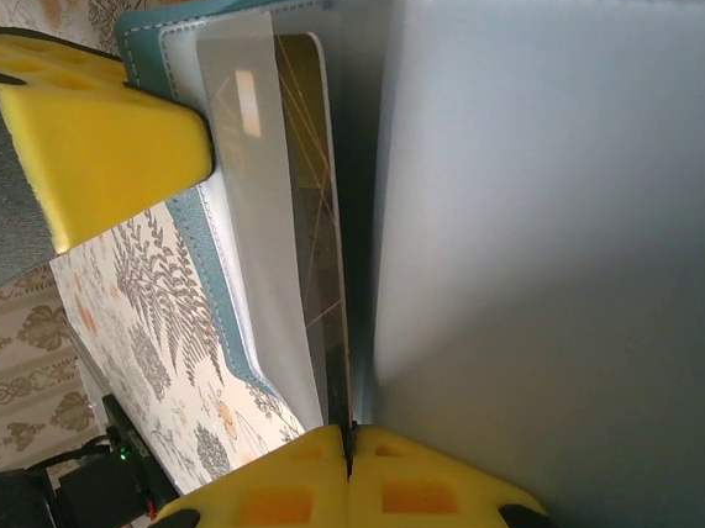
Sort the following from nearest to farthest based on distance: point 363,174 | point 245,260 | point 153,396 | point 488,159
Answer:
point 488,159 → point 363,174 → point 245,260 → point 153,396

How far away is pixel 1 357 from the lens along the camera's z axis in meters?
0.609

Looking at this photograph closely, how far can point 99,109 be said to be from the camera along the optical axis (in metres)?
0.094

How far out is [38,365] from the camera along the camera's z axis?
64.2 cm

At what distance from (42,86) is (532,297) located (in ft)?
0.315

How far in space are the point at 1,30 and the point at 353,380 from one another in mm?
127

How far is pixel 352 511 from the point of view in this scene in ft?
0.202

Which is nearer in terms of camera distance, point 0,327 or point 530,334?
point 530,334

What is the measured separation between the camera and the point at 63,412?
2.236ft

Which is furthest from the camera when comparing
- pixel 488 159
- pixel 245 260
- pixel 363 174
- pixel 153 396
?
pixel 153 396

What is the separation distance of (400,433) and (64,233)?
79mm

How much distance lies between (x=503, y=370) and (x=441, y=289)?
1.5 cm

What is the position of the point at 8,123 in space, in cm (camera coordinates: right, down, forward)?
(-6.5, -2.6, 8.8)

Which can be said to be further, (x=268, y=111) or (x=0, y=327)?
(x=0, y=327)

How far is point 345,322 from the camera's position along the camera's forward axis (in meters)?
0.088

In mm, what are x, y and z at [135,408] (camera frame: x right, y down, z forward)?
(-181, 121, 394)

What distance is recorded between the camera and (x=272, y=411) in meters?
0.160

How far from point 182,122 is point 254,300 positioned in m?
0.048

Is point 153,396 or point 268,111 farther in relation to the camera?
point 153,396

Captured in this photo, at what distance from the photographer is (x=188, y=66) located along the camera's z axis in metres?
0.103

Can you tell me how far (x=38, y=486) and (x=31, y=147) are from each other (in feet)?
1.281

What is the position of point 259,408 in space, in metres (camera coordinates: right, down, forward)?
(-0.033, 0.051, 0.169)

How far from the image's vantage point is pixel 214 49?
9.5 centimetres
